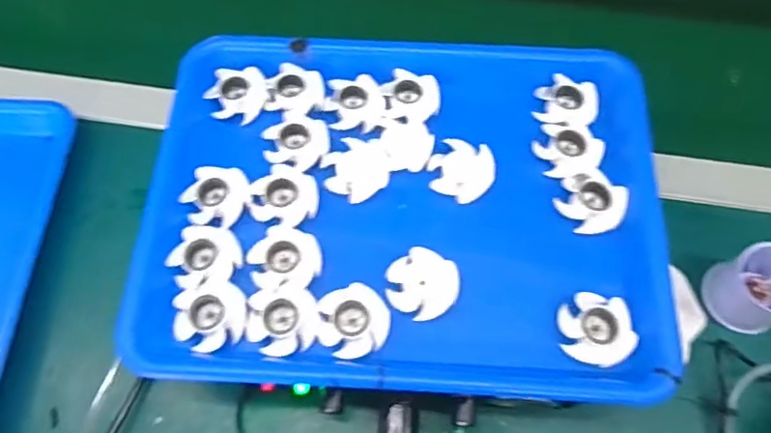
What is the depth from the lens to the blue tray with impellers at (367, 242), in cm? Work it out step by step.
Edge pixels: (125, 281), (677, 309)
True size across the line of sight: about 37.7 cm
Size in the image = sqrt((677 - 125)^2 + (309 - 281)^2) = 553 px
Focal length: about 580 px
Distance = focal length * true size / size in the image = 580 * 37.7 / 553 = 39.5 cm
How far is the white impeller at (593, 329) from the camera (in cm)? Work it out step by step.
Edge pixels: (560, 332), (636, 333)
True size across the line of sight: about 4.8 cm
Size in the image = sqrt((636 - 560)^2 + (333 - 332)^2) = 76 px
Distance = focal length * true size / size in the image = 580 * 4.8 / 76 = 36.6 cm
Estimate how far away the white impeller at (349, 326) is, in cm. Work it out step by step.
Edge pixels: (353, 282), (353, 359)
True size across the line of sight: about 4.8 cm
Size in the image = 359 - 282 = 77 px
Distance = focal length * true size / size in the image = 580 * 4.8 / 77 = 36.2 cm
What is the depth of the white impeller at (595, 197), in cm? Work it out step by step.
Edge pixels: (552, 201), (628, 201)
True size across the line of sight: about 5.1 cm
Size in the image = 628 - 552 = 76 px
Distance = focal length * true size / size in the image = 580 * 5.1 / 76 = 38.9 cm
